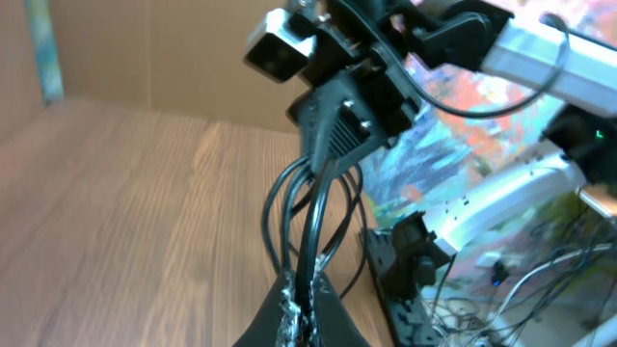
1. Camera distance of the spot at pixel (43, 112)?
~0.732 metres
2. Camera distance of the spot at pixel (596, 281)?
~1.384 metres
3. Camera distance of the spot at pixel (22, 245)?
~0.464 metres
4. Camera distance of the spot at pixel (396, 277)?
~0.504 metres
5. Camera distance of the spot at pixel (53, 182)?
~0.574 metres
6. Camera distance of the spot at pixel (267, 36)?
~0.221 metres
